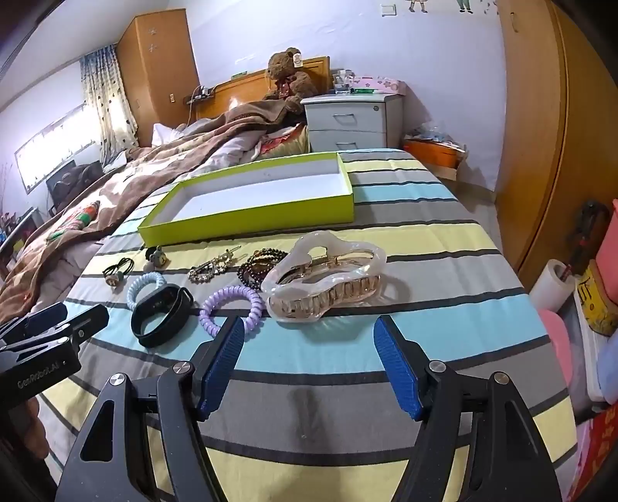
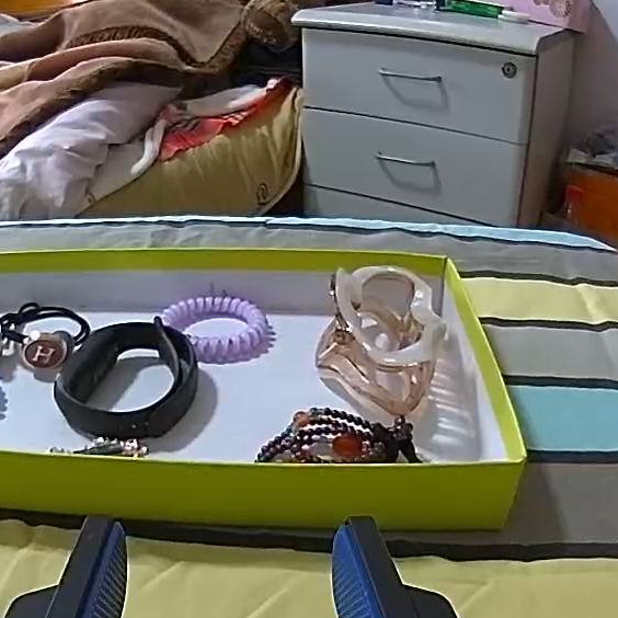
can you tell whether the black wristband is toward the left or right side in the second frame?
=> left
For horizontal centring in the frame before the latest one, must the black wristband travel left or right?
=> right
